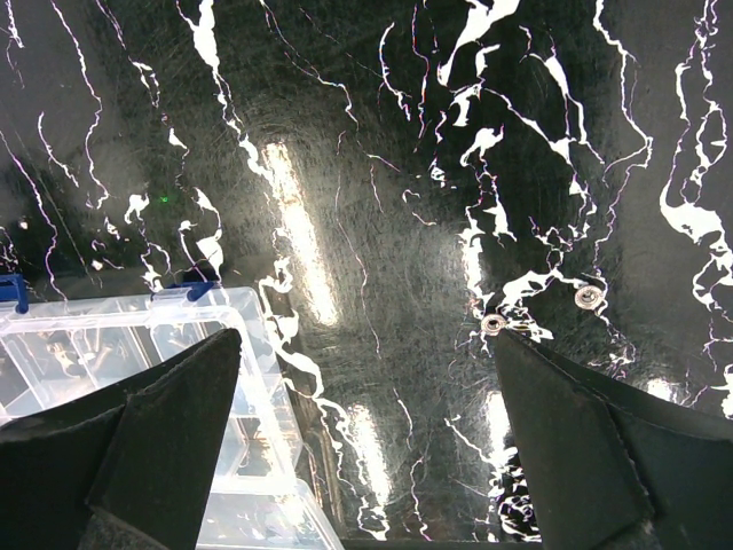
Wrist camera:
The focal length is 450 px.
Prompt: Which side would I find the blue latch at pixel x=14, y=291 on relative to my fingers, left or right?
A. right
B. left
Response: B

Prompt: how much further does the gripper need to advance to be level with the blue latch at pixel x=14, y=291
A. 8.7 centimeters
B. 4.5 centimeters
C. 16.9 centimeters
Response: A

